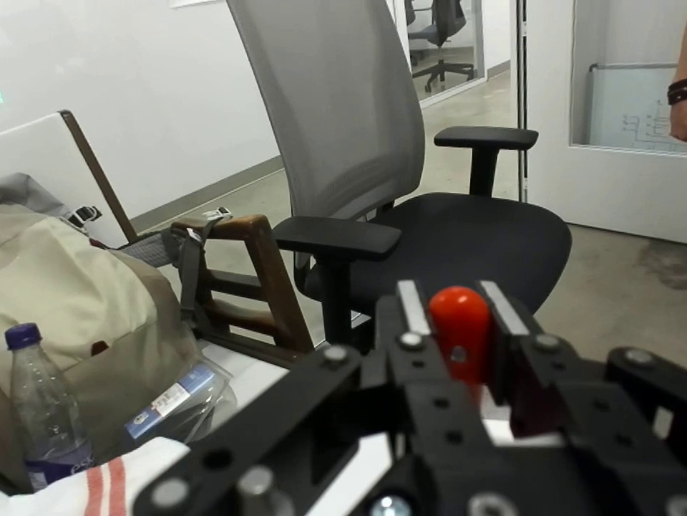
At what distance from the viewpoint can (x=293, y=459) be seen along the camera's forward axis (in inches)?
3.86

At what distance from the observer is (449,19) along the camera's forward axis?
13.906 feet

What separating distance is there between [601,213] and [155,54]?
2277 mm

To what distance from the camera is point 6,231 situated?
0.685 m

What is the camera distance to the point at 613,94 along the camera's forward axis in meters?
1.872

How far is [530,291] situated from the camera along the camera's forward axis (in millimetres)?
989

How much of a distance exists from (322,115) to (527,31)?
1204mm

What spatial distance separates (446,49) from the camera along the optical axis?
439.0 cm

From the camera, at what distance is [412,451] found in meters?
0.097

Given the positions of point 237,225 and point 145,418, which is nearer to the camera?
point 145,418

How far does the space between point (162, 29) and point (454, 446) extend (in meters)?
3.081

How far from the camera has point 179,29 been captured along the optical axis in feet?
9.264

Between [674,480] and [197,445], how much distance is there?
77 millimetres

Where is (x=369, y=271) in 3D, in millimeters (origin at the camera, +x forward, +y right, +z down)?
(1092, 54, 29)

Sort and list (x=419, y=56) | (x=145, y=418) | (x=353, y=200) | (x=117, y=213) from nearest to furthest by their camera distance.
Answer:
(x=145, y=418) → (x=117, y=213) → (x=353, y=200) → (x=419, y=56)

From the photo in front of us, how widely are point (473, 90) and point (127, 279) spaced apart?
3.966 m

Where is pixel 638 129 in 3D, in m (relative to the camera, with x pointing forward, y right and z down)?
(1.860, 1.050, -0.457)

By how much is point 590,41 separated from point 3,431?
2.007m

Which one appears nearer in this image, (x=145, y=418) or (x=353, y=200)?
(x=145, y=418)

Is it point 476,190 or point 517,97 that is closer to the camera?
point 476,190

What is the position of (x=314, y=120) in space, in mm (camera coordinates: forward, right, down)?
(1055, -58, -276)

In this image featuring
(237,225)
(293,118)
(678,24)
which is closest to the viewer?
(237,225)

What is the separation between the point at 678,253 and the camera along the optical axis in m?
1.858
